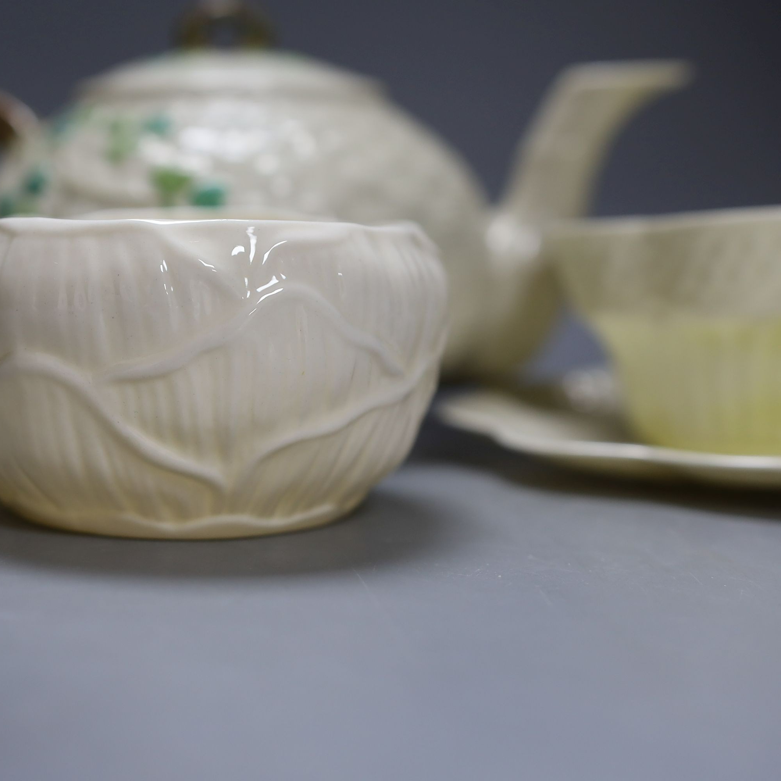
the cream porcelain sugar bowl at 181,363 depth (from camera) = 31.3 centimeters
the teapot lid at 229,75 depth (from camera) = 42.5 centimeters
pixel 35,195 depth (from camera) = 42.1 centimeters
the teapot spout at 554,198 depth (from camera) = 46.4 centimeters
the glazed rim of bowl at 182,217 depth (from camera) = 37.4 centimeters
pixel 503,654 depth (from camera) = 28.8 centimeters
